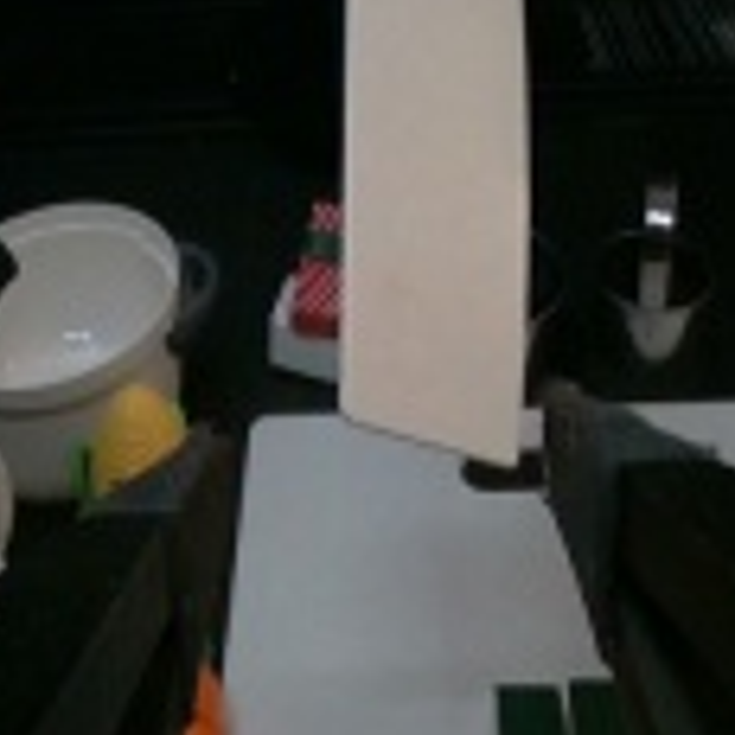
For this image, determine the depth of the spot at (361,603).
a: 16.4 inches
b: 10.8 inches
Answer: a: 16.4 inches
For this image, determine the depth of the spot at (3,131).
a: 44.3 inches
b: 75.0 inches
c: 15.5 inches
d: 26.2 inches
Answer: d: 26.2 inches
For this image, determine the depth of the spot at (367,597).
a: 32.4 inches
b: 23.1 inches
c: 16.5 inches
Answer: c: 16.5 inches
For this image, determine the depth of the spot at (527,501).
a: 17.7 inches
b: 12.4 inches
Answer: a: 17.7 inches
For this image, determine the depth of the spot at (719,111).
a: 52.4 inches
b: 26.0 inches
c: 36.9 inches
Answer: b: 26.0 inches
